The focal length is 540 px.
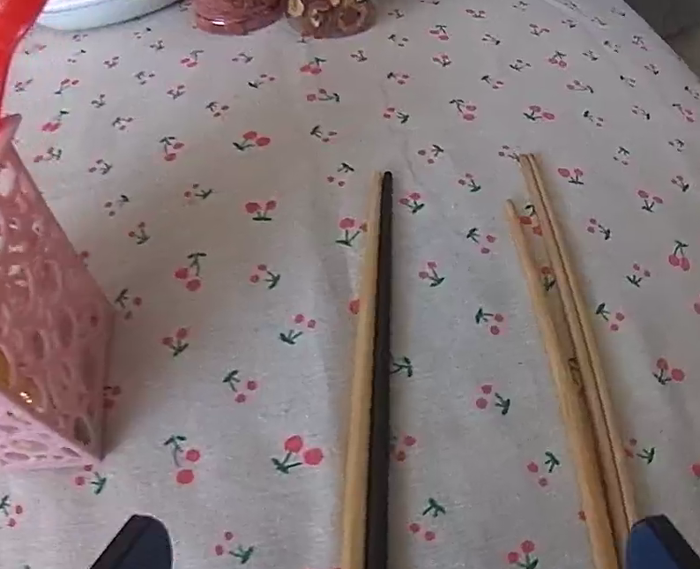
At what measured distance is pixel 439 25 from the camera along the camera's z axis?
31.5 centimetres

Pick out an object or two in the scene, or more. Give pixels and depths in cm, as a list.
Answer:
- red spoon [2,3]: 9.9 cm
- black chopstick [378,449]: 17.2 cm

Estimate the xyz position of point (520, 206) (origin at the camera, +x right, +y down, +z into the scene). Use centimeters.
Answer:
(7.6, -3.7, 23.6)

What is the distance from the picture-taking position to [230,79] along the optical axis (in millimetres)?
281

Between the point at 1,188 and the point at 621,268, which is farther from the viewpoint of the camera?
the point at 621,268

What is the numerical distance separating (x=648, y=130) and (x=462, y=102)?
0.11 metres

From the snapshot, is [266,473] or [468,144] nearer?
[266,473]

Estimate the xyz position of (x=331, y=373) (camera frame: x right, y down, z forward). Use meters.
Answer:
(-0.007, 0.031, 0.191)

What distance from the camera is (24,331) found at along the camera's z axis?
13.5 cm

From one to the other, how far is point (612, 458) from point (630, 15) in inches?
13.75

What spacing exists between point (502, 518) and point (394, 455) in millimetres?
43

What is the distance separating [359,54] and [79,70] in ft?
0.57

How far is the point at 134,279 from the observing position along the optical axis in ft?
0.70

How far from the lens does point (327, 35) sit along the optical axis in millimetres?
304

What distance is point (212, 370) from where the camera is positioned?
0.631ft

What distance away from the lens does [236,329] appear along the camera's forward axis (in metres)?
0.20

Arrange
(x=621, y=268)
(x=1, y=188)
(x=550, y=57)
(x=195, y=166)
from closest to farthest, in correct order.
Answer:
(x=1, y=188)
(x=621, y=268)
(x=195, y=166)
(x=550, y=57)

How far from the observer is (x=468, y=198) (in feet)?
0.78
